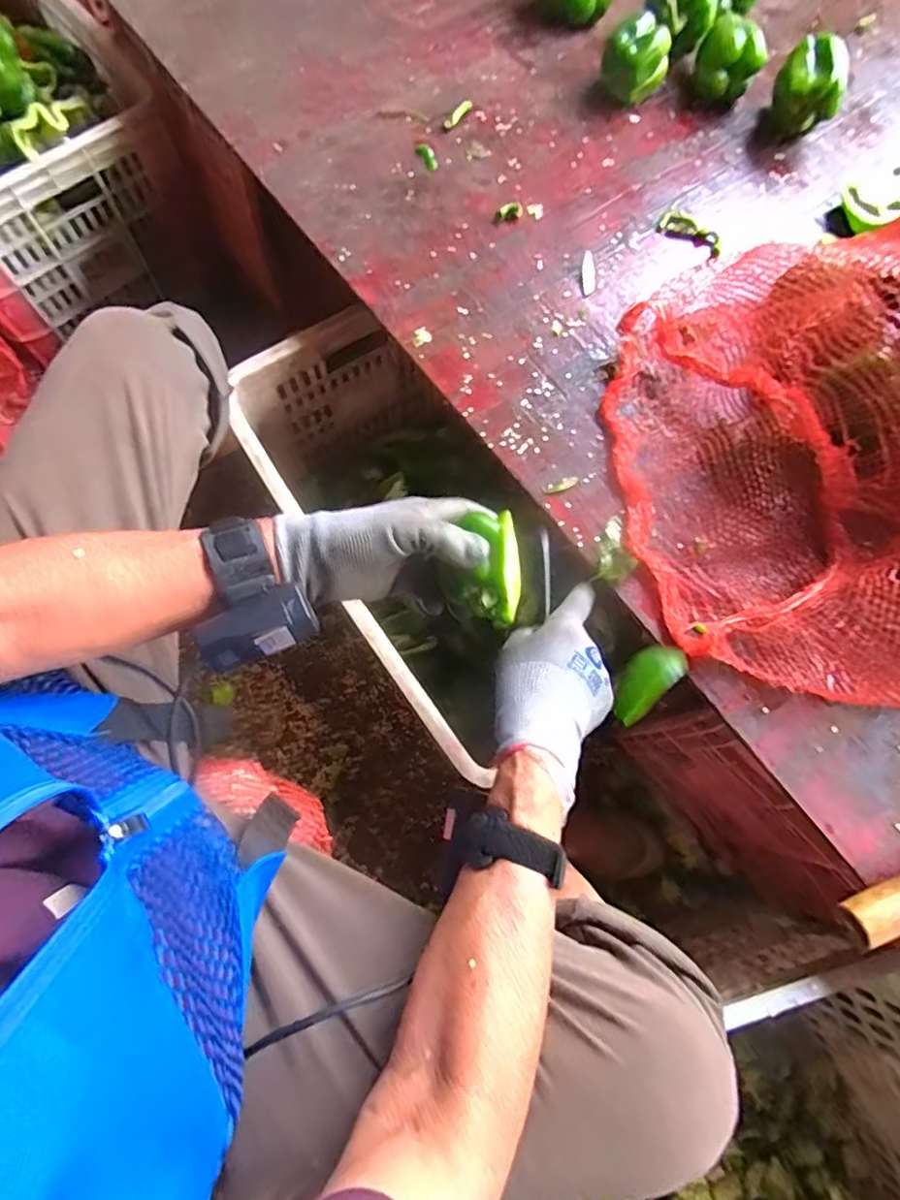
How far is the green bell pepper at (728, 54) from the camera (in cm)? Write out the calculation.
Opposite edges: (754, 21), (698, 101)
True size: about 11.0 cm
Size in the image = sqrt((754 - 698)^2 + (101 - 21)^2) = 98 px
Focal length: about 590 px
Distance = focal length * true size / size in the image = 590 * 11.0 / 98 = 66.2 cm
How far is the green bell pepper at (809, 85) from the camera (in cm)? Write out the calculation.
Opposite edges: (824, 32), (797, 137)
True size: about 11.8 cm
Size in the image = sqrt((824 - 797)^2 + (137 - 32)^2) = 108 px
Distance = focal length * true size / size in the image = 590 * 11.8 / 108 = 64.5 cm
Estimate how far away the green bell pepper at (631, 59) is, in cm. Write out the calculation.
Opposite edges: (636, 13), (636, 106)
True size: about 10.4 cm
Size in the image = 106 - 13 = 93 px
Distance = focal length * true size / size in the image = 590 * 10.4 / 93 = 66.0 cm
